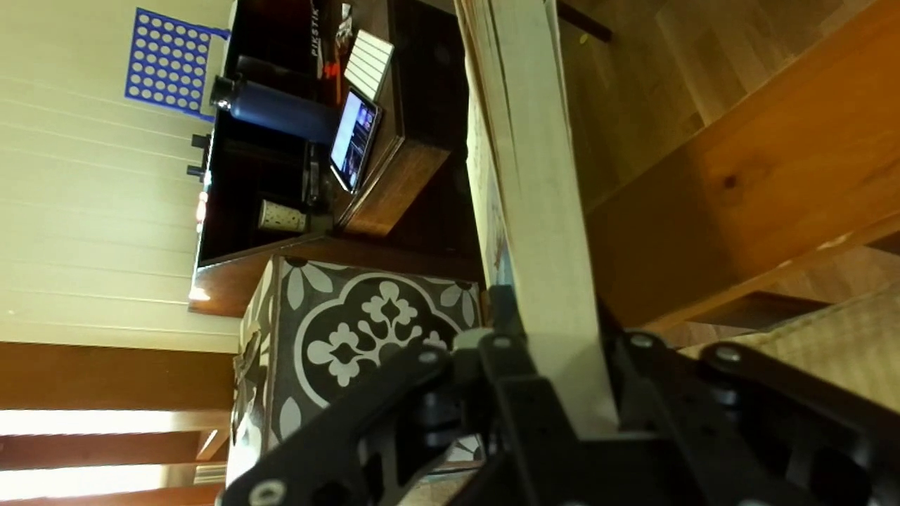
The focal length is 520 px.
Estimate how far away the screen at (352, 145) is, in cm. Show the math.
True span ≈ 19.4 cm
Edge pixels: (341, 184), (366, 97)
Apparent span = √((366 - 341)² + (184 - 97)²) = 91 px
Depth = focal length · true span / apparent span = 520 · 19.4 / 91 = 110.9 cm
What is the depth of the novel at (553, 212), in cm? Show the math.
True span ≈ 2.1 cm
Edge pixels: (504, 223), (582, 207)
Apparent span = √((582 - 504)² + (223 - 207)²) = 80 px
Depth = focal length · true span / apparent span = 520 · 2.1 / 80 = 13.7 cm
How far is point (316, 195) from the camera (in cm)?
134.4
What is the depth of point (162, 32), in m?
1.575
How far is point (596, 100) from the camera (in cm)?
151.2
